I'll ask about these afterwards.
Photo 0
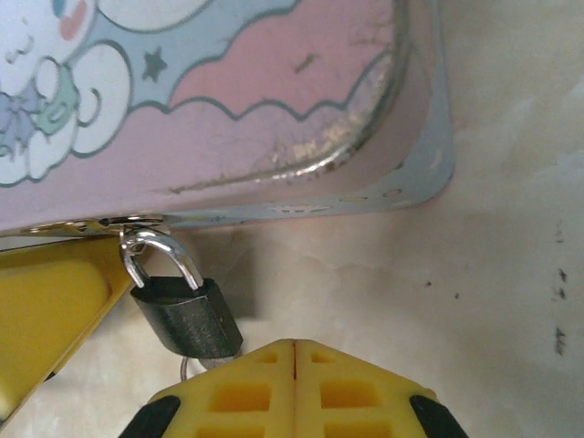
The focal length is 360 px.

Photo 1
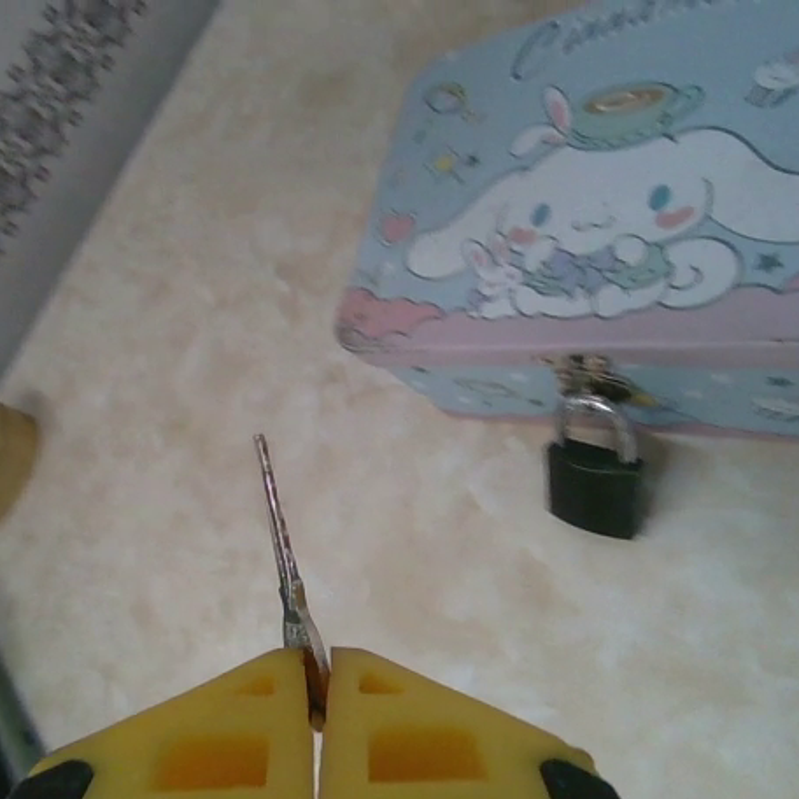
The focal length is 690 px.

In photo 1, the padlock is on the right.
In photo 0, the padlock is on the left.
